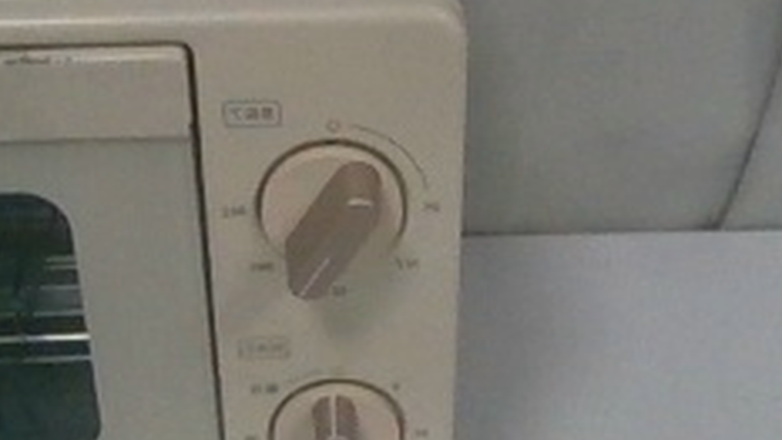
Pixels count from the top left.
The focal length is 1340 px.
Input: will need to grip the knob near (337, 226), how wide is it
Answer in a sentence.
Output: To fit around the knob near (337, 226), the fingers should spread 0.034 meters.
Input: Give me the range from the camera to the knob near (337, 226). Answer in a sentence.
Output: The camera sees the knob near (337, 226) at a depth of 0.323 meters.
